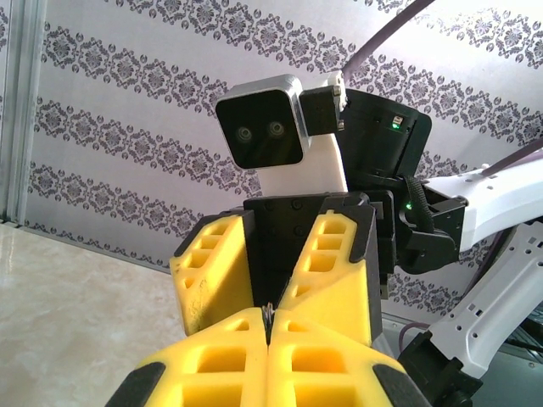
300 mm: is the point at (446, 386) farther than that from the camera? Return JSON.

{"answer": true}

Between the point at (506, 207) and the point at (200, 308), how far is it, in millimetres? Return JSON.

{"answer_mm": 300}

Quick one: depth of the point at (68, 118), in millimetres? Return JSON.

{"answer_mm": 651}

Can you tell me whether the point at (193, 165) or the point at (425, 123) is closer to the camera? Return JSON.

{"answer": "point at (425, 123)"}

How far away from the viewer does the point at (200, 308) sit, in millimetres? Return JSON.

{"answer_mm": 132}

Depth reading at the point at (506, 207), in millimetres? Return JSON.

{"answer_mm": 300}

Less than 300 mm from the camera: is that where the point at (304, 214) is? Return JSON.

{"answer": true}

